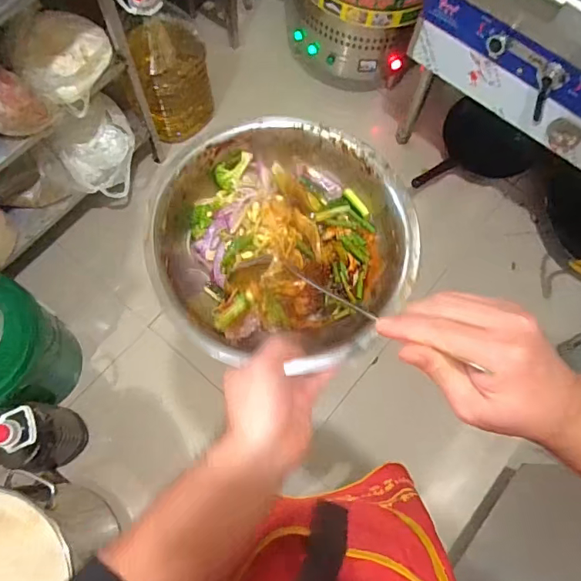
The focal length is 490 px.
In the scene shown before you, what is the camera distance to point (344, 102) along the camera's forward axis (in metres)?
2.01

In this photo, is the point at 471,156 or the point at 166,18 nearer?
the point at 166,18

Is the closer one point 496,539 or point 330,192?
point 330,192

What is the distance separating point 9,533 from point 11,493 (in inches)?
3.99

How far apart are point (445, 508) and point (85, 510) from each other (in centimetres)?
95.2

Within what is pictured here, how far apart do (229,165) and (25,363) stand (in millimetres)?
815

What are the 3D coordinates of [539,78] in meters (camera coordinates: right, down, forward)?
(0.609, -0.518, 1.196)

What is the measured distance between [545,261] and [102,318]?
1.56m

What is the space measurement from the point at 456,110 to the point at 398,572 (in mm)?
1735

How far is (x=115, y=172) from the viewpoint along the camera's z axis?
4.917ft

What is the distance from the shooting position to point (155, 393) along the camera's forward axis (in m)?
1.49

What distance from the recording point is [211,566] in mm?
347

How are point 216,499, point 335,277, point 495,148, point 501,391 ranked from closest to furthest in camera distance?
point 501,391
point 216,499
point 335,277
point 495,148

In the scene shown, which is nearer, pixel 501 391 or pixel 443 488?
pixel 501 391

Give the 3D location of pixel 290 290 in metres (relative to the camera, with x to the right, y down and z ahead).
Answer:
(0.000, 0.000, 0.531)

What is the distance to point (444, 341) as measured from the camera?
33.1cm

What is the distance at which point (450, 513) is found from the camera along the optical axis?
4.512ft

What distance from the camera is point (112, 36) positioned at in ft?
3.99

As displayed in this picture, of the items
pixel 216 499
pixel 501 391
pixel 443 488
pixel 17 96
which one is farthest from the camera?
pixel 443 488

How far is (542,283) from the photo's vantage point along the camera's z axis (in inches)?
68.63

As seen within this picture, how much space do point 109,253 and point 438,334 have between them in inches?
57.12

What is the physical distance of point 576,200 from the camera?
1.66 m

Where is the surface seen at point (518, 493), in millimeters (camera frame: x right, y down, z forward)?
(510, 453, 1088)
